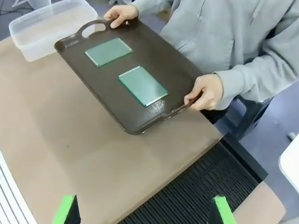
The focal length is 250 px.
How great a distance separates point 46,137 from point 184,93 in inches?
16.56

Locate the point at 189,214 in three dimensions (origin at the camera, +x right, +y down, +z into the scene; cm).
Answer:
(10.4, 26.3, 58.4)

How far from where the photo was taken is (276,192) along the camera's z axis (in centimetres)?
152.7

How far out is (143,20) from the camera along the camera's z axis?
2.403 metres

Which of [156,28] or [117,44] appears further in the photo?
[156,28]

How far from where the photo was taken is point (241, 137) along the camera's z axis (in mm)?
1729

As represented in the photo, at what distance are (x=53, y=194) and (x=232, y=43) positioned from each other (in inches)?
25.07

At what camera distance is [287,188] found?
1.549m

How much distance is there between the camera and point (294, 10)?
0.480m

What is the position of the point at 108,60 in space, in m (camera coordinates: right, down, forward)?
(-0.112, -0.142, 0.660)

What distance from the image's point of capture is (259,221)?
59.8cm

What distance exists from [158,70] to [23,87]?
1.556ft

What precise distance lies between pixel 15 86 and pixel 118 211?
55.4 centimetres

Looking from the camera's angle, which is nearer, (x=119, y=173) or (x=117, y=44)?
(x=119, y=173)

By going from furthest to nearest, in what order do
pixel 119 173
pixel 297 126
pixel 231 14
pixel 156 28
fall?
pixel 156 28
pixel 297 126
pixel 119 173
pixel 231 14

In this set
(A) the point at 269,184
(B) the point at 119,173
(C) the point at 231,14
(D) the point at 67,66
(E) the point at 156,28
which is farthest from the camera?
(E) the point at 156,28

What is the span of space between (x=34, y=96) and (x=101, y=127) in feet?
0.863

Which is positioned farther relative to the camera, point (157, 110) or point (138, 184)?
point (138, 184)

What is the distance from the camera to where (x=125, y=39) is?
721mm

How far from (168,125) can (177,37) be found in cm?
27.7

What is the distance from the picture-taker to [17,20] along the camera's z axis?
0.825m

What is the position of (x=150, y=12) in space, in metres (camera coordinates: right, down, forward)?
(0.005, -0.342, 0.787)

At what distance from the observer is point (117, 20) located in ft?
2.425
